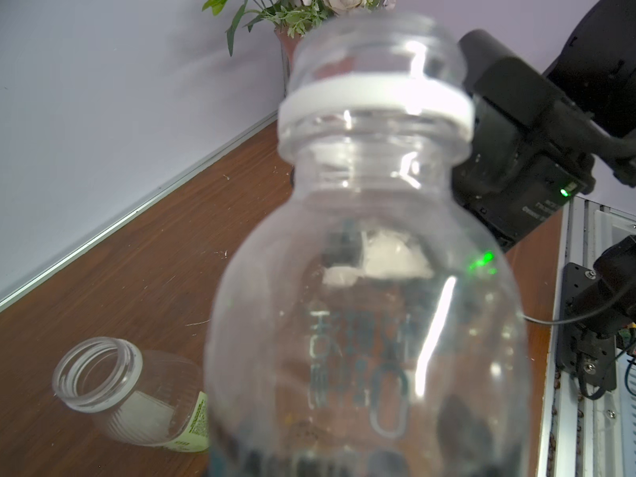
estimated 3D distance, point (284, 31) to point (37, 137):
36.3 cm
camera range to point (284, 31):
43.3 cm
depth diff point (37, 137) - point (603, 316):
8.6 cm
point (41, 115) depth value:
39.9 cm
